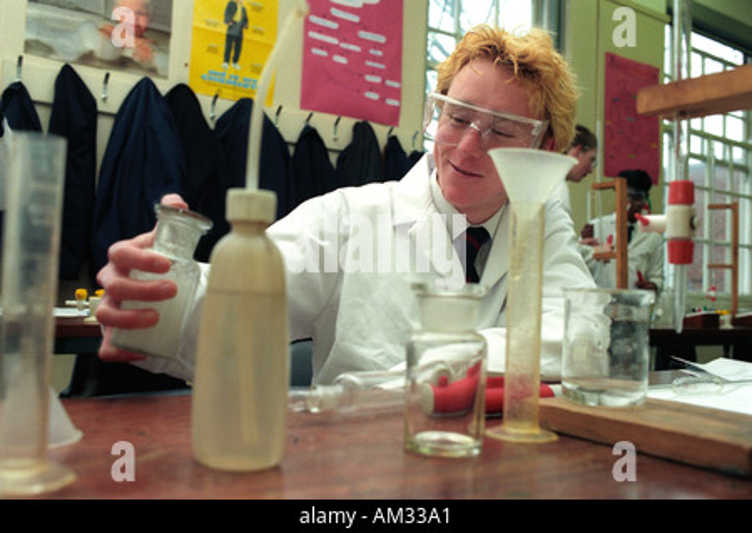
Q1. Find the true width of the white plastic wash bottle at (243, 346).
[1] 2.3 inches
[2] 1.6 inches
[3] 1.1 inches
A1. 1

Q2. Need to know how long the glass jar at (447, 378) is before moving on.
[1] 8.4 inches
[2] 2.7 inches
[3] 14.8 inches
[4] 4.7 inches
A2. 4

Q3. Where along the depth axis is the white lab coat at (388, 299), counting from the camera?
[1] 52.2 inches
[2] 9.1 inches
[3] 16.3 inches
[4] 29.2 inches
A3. 1

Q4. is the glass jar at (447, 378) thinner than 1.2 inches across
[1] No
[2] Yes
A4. 1

